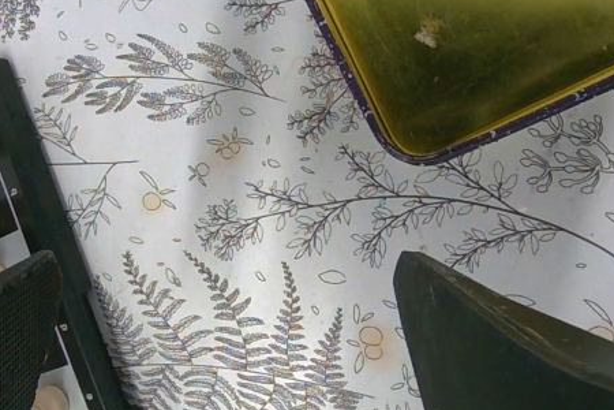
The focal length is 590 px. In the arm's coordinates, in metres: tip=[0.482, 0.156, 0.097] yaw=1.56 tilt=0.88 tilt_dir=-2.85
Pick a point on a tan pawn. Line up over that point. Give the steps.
Tan pawn: at (51, 403)
Going straight down, the gripper lands at: (307, 228)
Error right in the image ≈ -0.107 m
Error up in the image ≈ -0.077 m
Image right, in the arm's axes = (cos(yaw), sin(yaw)) = (cos(1.56), sin(1.56)) = (0.011, 1.000)
Image up, in the arm's axes = (-sin(yaw), cos(yaw)) = (-1.000, 0.011)
Move = error right · image right + error up · image up = -0.107 · (0.011, 1.000) + (-0.077) · (-1.000, 0.011) = (0.076, -0.108) m
Target = tip + move = (0.482, 0.156) + (0.076, -0.108) = (0.558, 0.048) m
Distance to move = √(0.076² + (-0.108)²) = 0.132 m
Lined up before moving (within 0.02 m)? 0.132 ≥ 0.02, so no
